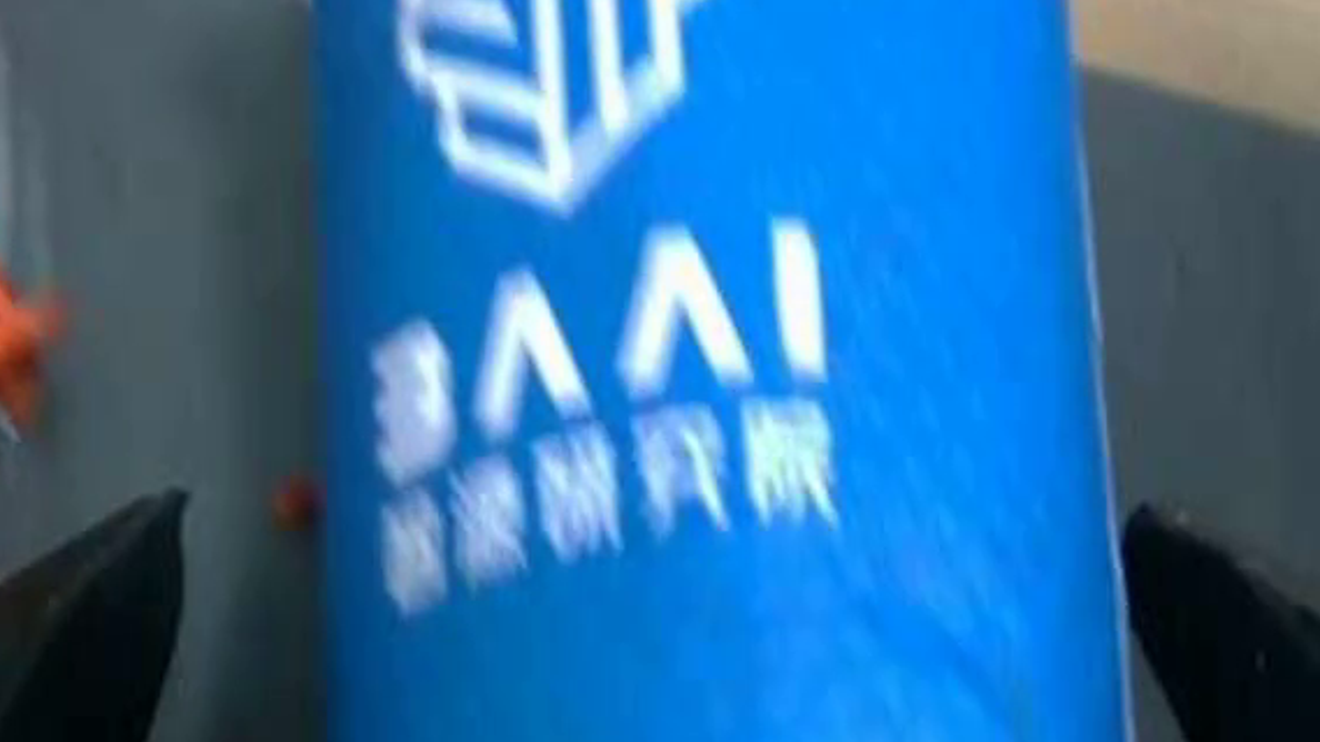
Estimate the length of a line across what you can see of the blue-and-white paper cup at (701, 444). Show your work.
Actual size ≈ 6.3 cm
Edge pixels: (327, 462), (1101, 426)
Size in the image = √((1101 − 327)² + (462 − 426)²) = 775 px
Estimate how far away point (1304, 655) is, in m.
0.09
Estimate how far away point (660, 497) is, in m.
0.08
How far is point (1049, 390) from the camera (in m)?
0.09
